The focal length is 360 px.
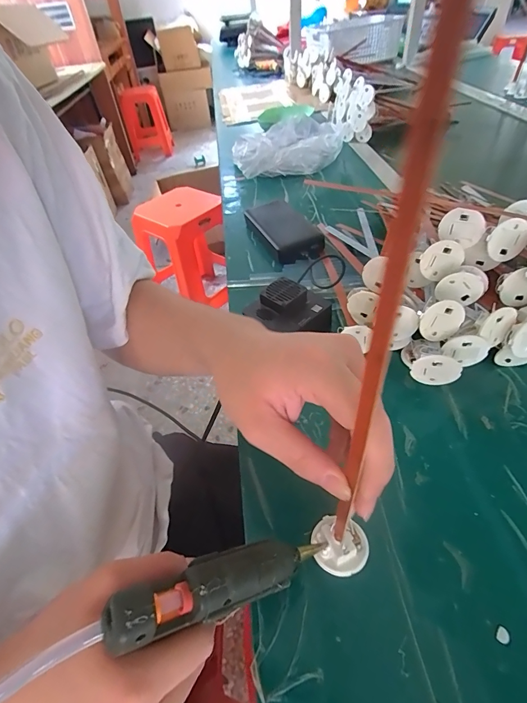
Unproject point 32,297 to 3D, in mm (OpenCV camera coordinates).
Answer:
(-155, -36, 242)

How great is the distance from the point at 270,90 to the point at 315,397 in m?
1.603

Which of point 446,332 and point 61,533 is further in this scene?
point 446,332

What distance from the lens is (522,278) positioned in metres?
0.329

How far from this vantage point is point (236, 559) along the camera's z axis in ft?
0.659

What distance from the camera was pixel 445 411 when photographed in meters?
0.328

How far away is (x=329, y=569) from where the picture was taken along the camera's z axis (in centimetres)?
24.3

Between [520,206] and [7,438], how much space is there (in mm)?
490

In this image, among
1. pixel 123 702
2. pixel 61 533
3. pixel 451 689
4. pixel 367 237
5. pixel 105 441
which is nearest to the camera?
pixel 123 702

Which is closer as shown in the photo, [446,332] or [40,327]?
[40,327]

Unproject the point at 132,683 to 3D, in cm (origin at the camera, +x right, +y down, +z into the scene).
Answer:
(-6.0, 15.3, 16.8)

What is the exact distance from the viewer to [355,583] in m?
0.241

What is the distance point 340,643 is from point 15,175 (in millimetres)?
345

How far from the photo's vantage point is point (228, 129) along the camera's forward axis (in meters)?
1.120

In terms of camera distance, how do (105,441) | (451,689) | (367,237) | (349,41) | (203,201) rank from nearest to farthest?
(451,689)
(105,441)
(367,237)
(203,201)
(349,41)

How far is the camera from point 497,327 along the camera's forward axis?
31.0 cm

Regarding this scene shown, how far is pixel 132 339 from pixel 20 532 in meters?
0.166

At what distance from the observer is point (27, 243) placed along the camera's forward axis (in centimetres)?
23.3

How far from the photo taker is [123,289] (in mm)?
322

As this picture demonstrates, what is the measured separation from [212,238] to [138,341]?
1.770 m

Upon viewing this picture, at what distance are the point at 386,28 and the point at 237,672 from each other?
241.3 centimetres

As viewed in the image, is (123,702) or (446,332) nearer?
(123,702)

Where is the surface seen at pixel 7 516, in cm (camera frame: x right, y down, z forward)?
(-17.4, 11.1, 24.6)
